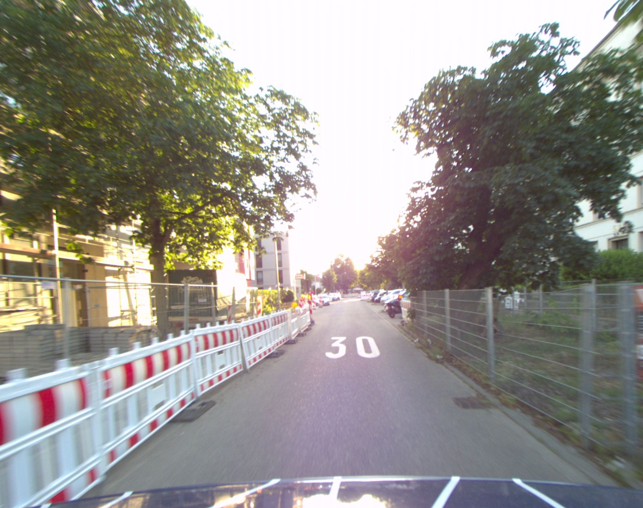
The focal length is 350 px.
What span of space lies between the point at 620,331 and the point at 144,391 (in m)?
4.76

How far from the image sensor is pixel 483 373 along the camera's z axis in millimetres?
5995

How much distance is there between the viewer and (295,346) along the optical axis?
11203 mm

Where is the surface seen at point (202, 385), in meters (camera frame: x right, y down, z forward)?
(-1.84, 2.03, 5.25)

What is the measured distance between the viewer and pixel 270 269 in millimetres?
61822

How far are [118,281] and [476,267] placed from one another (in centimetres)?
1494

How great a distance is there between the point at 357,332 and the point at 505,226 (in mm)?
7934

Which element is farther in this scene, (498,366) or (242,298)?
(242,298)

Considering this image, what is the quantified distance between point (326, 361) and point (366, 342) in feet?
10.0

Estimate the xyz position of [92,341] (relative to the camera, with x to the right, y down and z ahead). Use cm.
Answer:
(-536, 208, 825)

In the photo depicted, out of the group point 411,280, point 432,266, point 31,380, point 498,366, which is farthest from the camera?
point 411,280

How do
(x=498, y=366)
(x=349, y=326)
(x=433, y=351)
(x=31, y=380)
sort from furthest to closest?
(x=349, y=326) → (x=433, y=351) → (x=31, y=380) → (x=498, y=366)

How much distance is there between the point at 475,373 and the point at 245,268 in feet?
119

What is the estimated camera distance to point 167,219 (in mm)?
11798

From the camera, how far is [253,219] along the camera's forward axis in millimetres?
11649

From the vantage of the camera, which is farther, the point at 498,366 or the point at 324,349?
the point at 324,349

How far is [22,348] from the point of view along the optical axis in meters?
6.93

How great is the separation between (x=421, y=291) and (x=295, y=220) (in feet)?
19.9

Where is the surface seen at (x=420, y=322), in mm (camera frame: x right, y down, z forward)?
(3160, 2183, 10746)

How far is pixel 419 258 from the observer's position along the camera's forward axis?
37.2 ft

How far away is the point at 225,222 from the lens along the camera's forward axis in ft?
47.5

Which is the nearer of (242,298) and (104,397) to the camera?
(104,397)

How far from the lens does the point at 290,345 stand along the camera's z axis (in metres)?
11.2
